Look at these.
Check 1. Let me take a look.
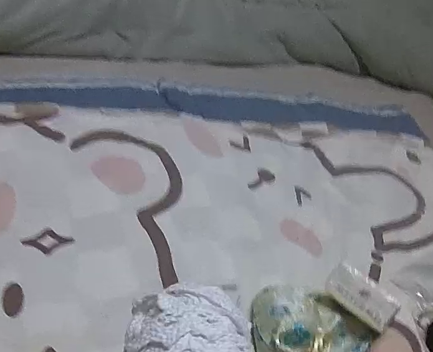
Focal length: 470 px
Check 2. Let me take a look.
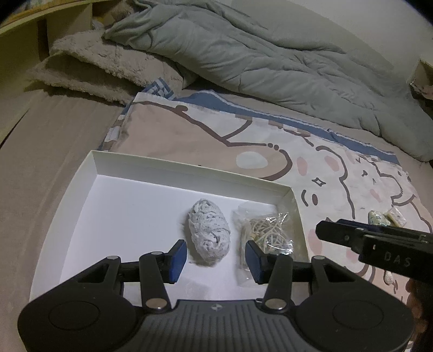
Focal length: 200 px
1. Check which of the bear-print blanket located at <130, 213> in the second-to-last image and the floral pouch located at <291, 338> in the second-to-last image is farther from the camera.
the bear-print blanket
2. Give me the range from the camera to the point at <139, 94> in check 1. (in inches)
~20.3 inches
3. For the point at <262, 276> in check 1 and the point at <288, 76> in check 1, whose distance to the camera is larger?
the point at <288, 76> in check 1
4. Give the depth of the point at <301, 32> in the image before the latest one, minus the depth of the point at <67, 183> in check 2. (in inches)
17.0 inches
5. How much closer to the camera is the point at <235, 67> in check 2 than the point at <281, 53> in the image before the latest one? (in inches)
8.9 inches
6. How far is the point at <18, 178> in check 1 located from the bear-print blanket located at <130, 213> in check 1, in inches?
~3.7 inches
